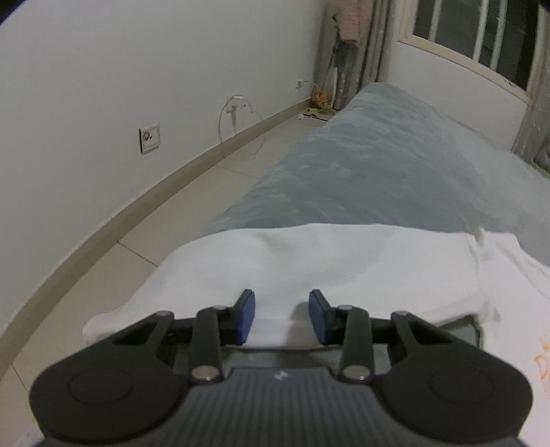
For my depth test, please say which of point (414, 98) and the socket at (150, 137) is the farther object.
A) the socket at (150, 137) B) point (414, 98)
B
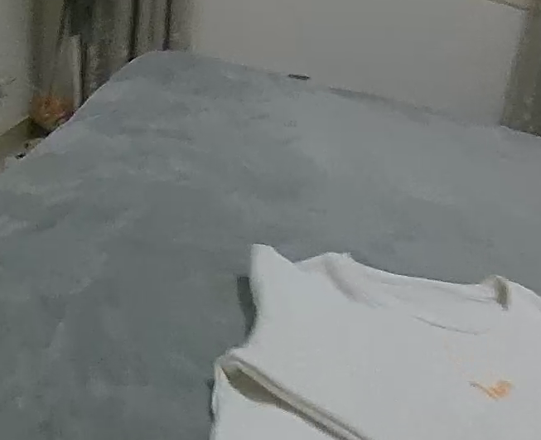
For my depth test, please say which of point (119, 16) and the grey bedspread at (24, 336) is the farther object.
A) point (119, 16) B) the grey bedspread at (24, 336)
A
